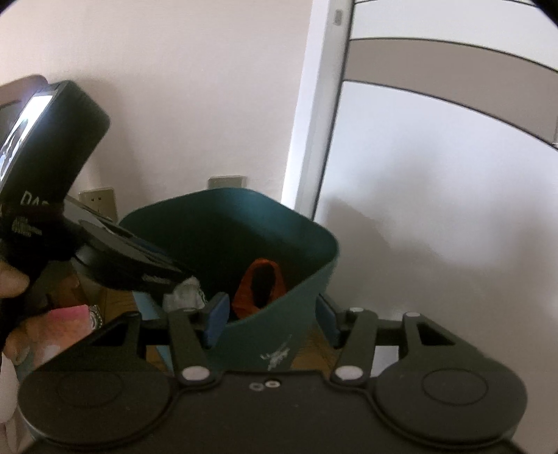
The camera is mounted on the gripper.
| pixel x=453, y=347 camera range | 5.8 cm |
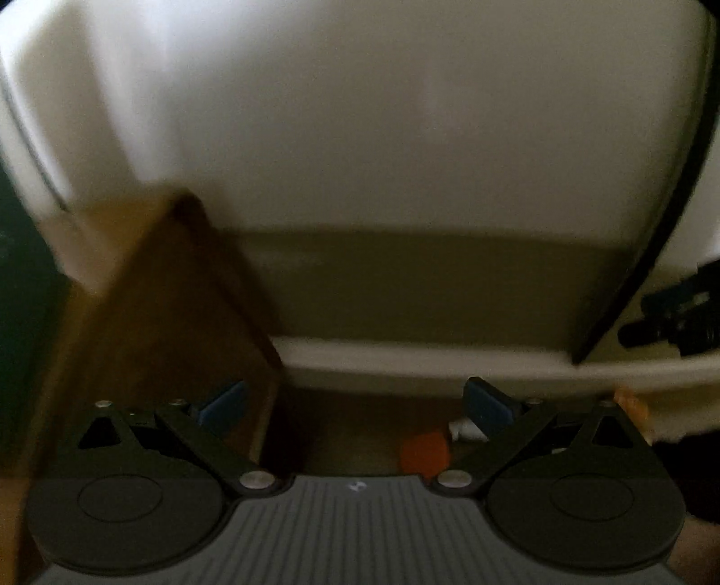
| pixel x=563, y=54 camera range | 19.6 cm |
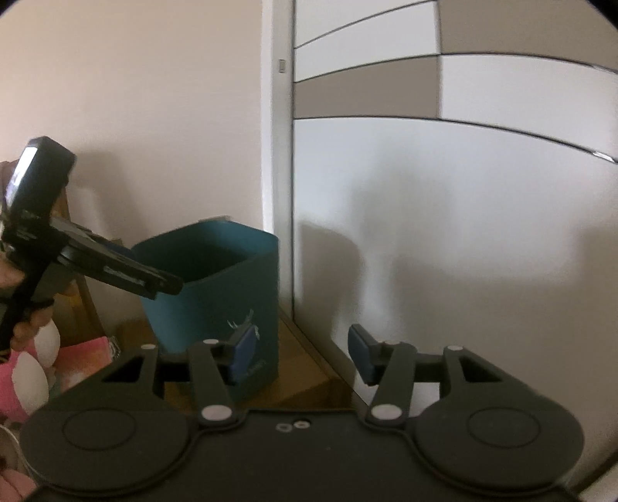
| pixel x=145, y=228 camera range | 61.0 cm |
